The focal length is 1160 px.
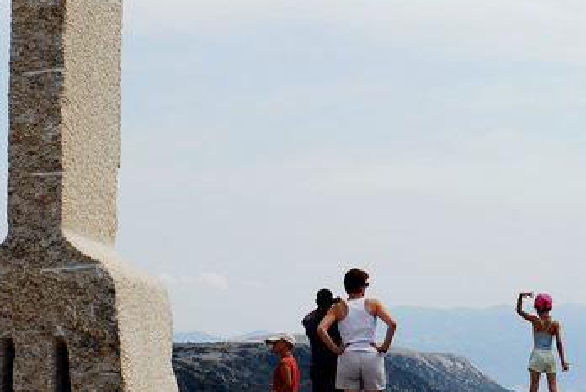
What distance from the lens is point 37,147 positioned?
38.7ft

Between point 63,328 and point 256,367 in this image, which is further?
point 256,367

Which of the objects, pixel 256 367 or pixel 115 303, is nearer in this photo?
pixel 115 303

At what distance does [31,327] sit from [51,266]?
627mm

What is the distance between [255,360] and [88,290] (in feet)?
212

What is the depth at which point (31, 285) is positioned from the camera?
11.7 meters

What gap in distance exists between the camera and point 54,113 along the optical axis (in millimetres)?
11692

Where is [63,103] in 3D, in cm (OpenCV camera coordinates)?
(-224, -92, 1167)

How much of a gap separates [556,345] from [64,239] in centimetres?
589

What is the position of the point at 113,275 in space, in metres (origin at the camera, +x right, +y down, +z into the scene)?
(-1.69, 0.74, 11.39)

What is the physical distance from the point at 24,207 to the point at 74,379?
1.77 m

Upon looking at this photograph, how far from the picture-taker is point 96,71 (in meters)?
12.2

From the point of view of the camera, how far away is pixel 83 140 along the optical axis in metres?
12.0

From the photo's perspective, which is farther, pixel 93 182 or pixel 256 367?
pixel 256 367

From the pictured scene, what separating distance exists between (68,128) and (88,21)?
1.18m

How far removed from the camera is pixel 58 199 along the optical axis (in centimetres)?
1170

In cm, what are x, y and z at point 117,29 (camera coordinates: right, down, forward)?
(-186, -178, 1256)

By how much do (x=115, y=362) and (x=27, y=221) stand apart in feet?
5.61

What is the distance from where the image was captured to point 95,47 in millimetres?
12196

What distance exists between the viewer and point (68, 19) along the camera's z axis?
11758 millimetres

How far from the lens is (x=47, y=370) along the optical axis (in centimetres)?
1161
